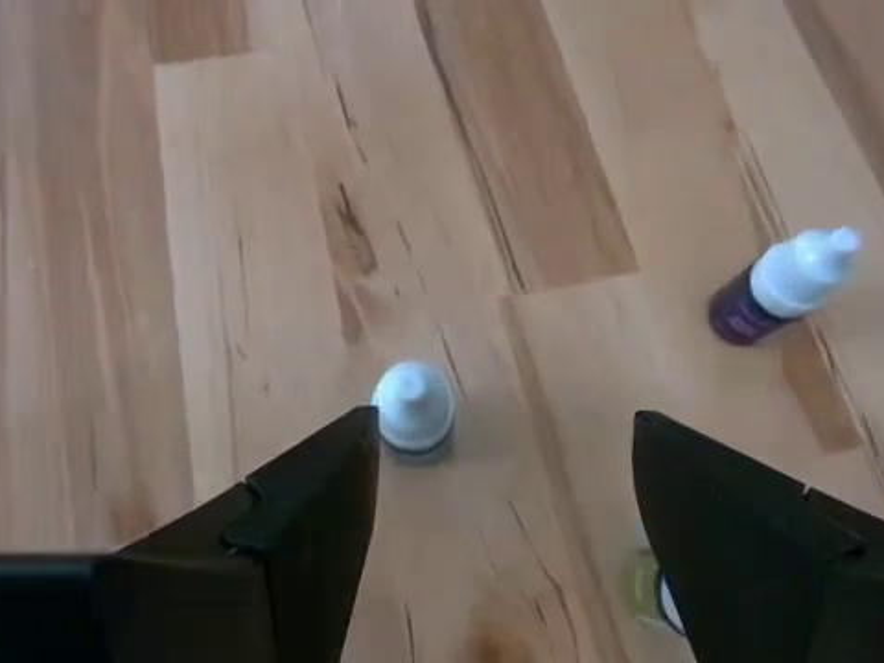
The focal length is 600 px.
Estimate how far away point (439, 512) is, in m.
0.152
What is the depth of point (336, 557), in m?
0.079
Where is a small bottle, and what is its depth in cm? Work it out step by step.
Position in the image: (787, 282)
Edge pixels: (768, 249), (803, 313)
Size in pixels = sqrt((803 - 768)^2 + (313 - 249)^2) = 73 px
Actual size: about 1.8 cm
Distance = focal length * actual size / size in pixels = 600 * 1.8 / 73 = 14.8 cm
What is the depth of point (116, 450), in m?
0.152
